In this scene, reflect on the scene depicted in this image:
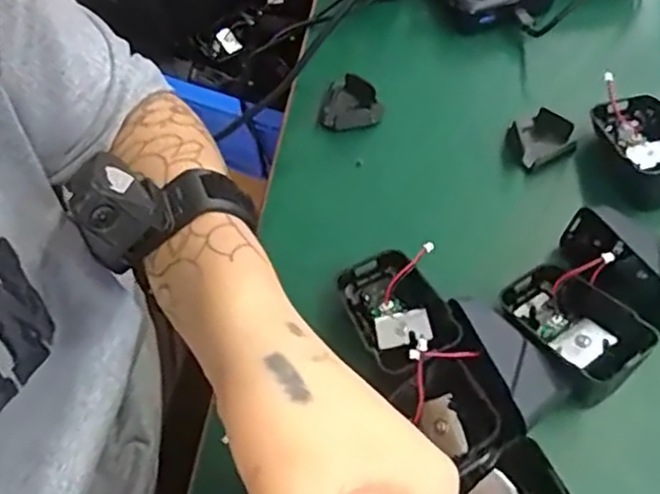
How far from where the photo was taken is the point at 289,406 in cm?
21.1

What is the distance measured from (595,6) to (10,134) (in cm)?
39.9

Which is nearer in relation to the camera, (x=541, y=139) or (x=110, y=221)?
(x=110, y=221)

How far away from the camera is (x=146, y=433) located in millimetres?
417

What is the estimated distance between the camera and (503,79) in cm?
43.6

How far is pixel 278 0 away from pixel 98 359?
517 millimetres

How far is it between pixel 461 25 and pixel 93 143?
26.4 cm

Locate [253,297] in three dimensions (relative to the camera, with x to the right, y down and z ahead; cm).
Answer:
(-2.9, 1.9, 25.2)

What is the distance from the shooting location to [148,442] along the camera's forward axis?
41.4cm

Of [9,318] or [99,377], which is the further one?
[99,377]

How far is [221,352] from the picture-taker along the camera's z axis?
23.5 cm

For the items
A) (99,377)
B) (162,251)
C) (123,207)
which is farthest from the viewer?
(99,377)

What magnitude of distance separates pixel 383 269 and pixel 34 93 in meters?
0.198

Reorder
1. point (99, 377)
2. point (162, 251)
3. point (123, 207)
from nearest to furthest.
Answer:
point (123, 207) → point (162, 251) → point (99, 377)

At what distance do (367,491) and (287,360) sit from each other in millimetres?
48

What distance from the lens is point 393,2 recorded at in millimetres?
456

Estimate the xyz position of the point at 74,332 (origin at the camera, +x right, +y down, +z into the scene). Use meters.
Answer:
(-0.141, 0.046, 0.365)

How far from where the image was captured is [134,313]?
1.363 feet

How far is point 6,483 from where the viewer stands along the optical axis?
0.331 m

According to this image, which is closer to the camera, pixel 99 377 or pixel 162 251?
pixel 162 251

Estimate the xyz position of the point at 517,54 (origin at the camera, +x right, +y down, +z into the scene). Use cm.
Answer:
(13.0, -13.4, 44.3)

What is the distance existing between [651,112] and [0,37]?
0.355 meters

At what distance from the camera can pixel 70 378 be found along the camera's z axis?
36.9 centimetres
